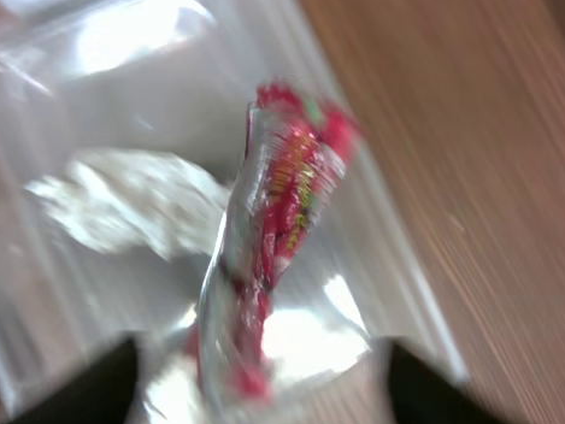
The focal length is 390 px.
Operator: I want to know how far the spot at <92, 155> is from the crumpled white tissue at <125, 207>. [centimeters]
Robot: around 4.0cm
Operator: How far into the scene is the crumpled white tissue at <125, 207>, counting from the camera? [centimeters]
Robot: around 23.2cm
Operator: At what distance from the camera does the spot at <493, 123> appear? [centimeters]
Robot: around 31.1cm
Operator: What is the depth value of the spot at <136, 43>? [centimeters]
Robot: around 28.1cm
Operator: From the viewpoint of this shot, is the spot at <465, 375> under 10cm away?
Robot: no
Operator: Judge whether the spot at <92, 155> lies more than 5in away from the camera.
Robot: yes
